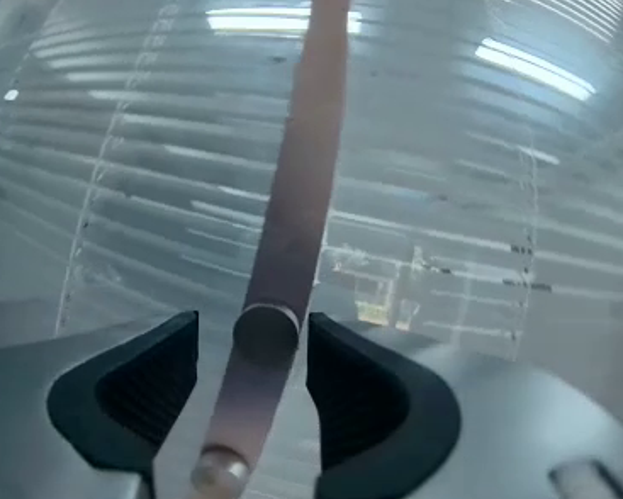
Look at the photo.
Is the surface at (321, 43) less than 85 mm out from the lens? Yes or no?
no

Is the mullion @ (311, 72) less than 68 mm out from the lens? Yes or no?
no

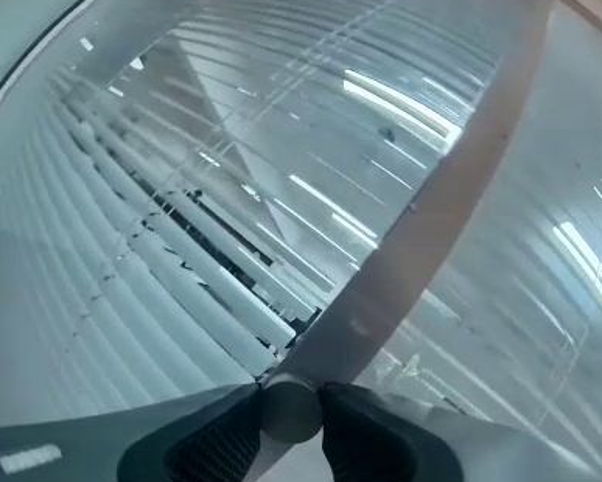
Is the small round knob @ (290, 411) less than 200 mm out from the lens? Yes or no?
yes

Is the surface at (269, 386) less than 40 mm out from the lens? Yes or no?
no

